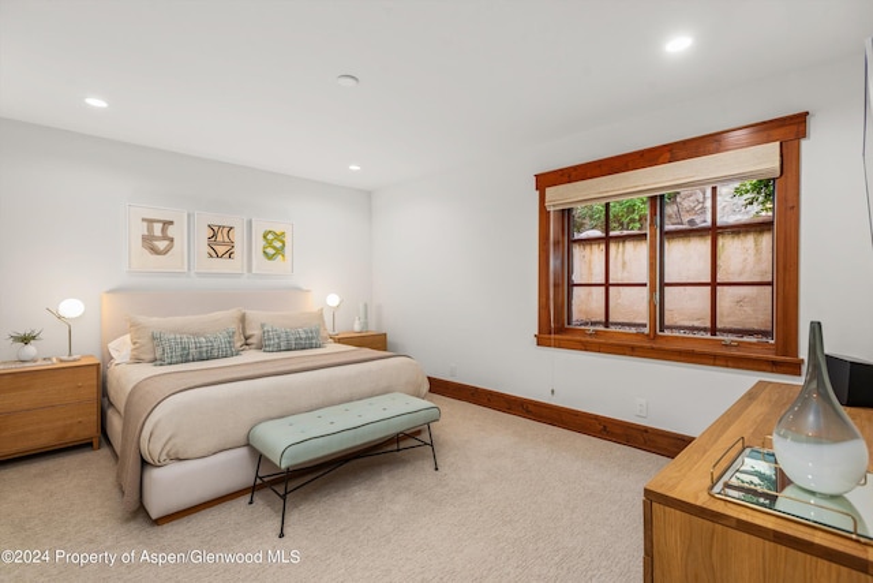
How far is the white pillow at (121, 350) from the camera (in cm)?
331.8
